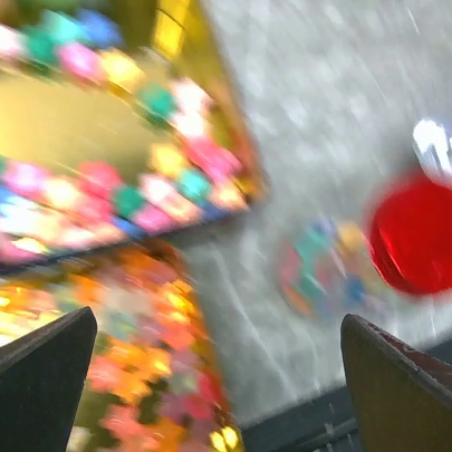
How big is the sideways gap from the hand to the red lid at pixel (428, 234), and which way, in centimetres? 10.1 cm right, more or less.
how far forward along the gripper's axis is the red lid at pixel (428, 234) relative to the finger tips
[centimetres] The red lid at pixel (428, 234): 7.0 cm.
